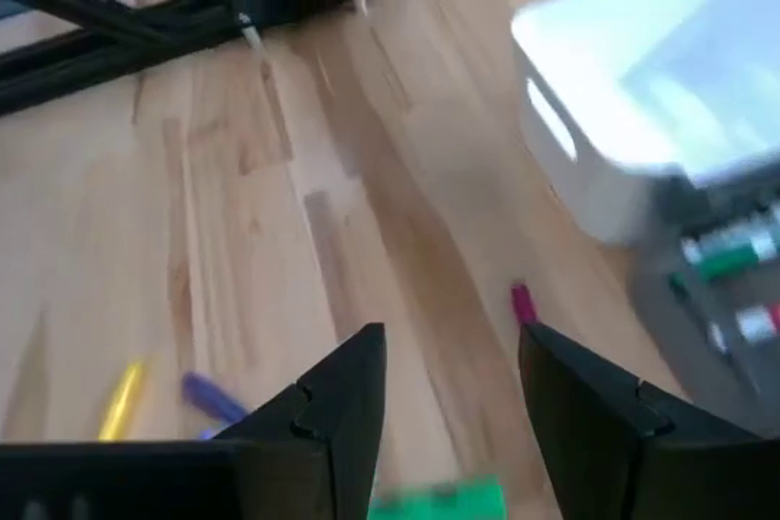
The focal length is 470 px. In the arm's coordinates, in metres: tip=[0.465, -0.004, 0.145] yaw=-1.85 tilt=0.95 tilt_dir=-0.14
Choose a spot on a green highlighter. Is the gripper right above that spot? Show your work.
Green highlighter: pixel (464, 500)
Where the gripper would land: (493, 461)
Offset right in the picture ≈ -0.013 m
Offset up in the picture ≈ -0.019 m
Picture right, in the arm's axes = (cos(yaw), sin(yaw)) = (cos(-1.85), sin(-1.85)) = (-0.276, -0.961)
Picture up, in the arm's axes = (-sin(yaw), cos(yaw)) = (0.961, -0.276)
Move = offset right * picture right + offset up * picture up = -0.013 * (-0.276, -0.961) + (-0.019) * (0.961, -0.276) = (-0.015, 0.018) m
Target = tip + move = (0.465, -0.004) + (-0.015, 0.018) = (0.450, 0.014) m
Distance to move = sqrt((-0.015)^2 + 0.018^2) = 0.023 m
Lined up (within 0.02 m)? 0.023 >= 0.02, so no
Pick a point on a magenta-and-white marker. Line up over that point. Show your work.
Magenta-and-white marker: pixel (766, 319)
Where the gripper would land: (493, 461)
Offset right in the picture ≈ 0.146 m
Offset up in the picture ≈ 0.061 m
Picture right, in the arm's axes = (cos(yaw), sin(yaw)) = (cos(-1.85), sin(-1.85)) = (-0.276, -0.961)
Picture up, in the arm's axes = (-sin(yaw), cos(yaw)) = (0.961, -0.276)
Move = offset right * picture right + offset up * picture up = 0.146 * (-0.276, -0.961) + 0.061 * (0.961, -0.276) = (0.018, -0.157) m
Target = tip + move = (0.465, -0.004) + (0.018, -0.157) = (0.483, -0.161) m
Distance to move = sqrt(0.018^2 + (-0.157)^2) = 0.158 m
Already lined up (within 0.02 m)? 0.158 >= 0.02, so no
